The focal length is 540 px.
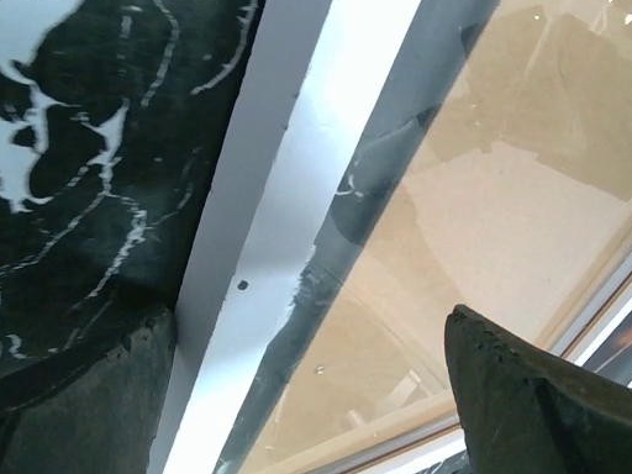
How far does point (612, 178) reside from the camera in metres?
0.257

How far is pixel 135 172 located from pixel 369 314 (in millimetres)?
119

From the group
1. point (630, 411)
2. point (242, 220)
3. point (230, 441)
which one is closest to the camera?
point (630, 411)

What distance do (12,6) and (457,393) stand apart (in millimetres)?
123

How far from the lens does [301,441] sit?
248 millimetres

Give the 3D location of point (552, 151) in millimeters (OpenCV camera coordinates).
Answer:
(92, -33, 208)

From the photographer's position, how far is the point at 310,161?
0.391 ft

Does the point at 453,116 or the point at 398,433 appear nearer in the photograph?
the point at 453,116

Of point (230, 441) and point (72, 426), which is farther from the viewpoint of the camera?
point (230, 441)

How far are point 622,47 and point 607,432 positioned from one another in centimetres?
17.3

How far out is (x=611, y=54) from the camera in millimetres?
190

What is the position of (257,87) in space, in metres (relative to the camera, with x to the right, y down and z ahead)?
(-0.012, -0.032, 0.114)

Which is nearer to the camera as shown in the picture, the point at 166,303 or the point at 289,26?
the point at 289,26

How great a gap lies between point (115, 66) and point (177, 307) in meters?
0.070

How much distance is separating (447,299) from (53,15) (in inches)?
7.56

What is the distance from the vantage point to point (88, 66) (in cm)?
9.7

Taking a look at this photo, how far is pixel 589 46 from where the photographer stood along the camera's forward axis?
0.179m

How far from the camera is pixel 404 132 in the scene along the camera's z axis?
0.154 m

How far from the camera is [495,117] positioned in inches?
6.87

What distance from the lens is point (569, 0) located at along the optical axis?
0.159m

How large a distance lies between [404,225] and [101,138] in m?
0.107

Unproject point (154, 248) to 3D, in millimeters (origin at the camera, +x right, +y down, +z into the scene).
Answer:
(-40, 3, 132)

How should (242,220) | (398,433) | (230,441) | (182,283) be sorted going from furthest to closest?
(398,433) → (230,441) → (182,283) → (242,220)
